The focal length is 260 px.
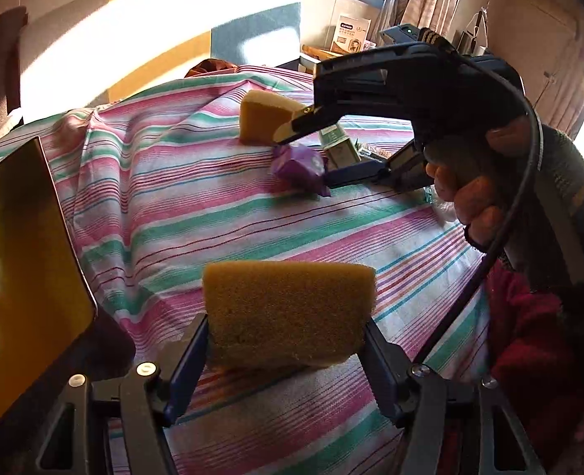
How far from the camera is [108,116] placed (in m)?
0.285

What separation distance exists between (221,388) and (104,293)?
0.099 meters

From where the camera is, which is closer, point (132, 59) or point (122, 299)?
point (122, 299)

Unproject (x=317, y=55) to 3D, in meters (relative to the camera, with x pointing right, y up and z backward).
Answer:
(0.131, 0.895, -1.015)

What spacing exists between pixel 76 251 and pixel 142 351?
10.3cm

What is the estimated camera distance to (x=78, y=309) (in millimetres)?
77

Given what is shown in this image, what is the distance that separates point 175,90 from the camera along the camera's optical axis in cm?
33.0

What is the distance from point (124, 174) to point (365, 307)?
251mm

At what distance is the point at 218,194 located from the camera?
0.212 meters

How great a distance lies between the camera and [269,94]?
10.13 inches

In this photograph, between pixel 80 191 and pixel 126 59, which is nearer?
pixel 80 191

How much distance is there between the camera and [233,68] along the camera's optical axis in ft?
1.387

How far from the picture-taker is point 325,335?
99 mm

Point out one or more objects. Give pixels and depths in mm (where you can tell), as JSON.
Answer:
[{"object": "yellow-brown sponge", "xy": [288, 313], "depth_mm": 101}, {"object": "dark box", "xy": [27, 258]}, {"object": "striped cloth", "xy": [185, 209], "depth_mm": 192}]

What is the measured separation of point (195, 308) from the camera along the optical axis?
5.44 inches

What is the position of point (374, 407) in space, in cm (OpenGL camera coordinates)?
(4.9, -9.7, -11.8)

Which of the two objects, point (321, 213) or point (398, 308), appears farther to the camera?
point (321, 213)

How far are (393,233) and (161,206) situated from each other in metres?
0.205
